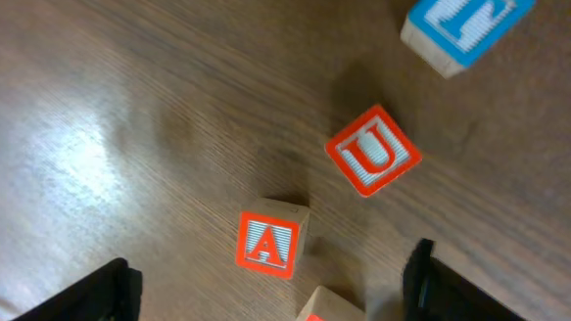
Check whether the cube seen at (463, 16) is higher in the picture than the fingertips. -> Yes.
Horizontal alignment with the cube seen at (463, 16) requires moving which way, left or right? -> Right, that's it.
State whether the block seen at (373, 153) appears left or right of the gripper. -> Should be right.
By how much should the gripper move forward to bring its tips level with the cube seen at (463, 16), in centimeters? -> That'd be 5.9 centimeters.
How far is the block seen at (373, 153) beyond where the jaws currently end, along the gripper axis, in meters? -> Roughly 0.055 meters.
